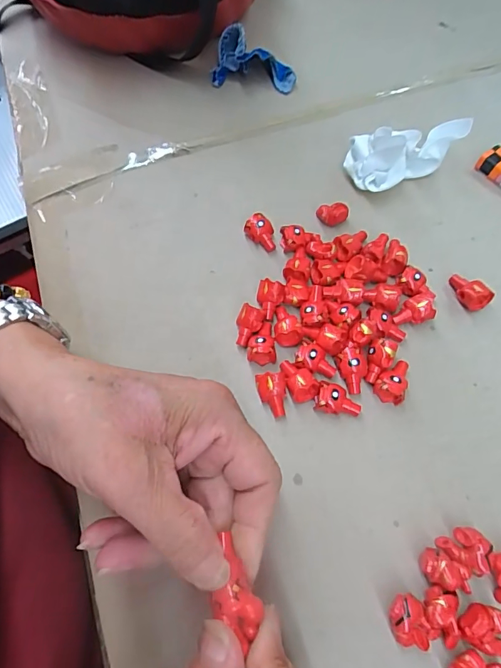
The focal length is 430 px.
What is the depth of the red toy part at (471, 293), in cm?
27.1
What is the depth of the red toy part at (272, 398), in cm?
24.4
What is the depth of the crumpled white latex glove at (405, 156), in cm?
30.6
